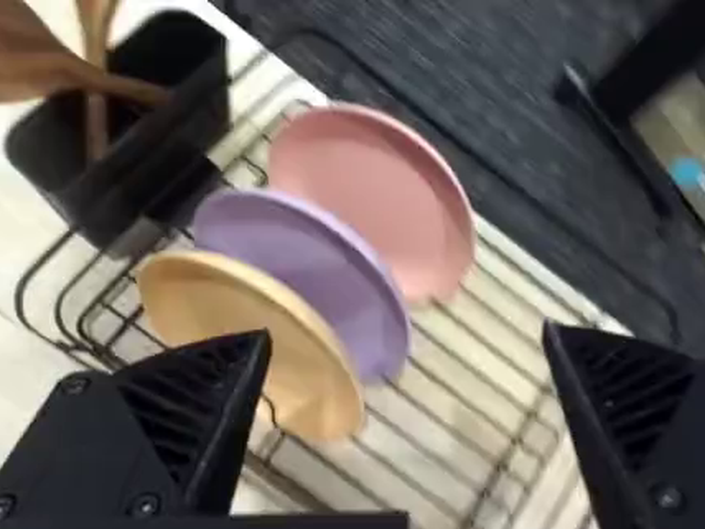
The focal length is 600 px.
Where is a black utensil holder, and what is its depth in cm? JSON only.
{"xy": [152, 175], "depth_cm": 42.2}
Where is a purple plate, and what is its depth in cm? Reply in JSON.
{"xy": [257, 224], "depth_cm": 38.8}
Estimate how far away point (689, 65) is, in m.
1.498
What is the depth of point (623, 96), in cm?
172.8
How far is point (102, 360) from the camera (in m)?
0.438
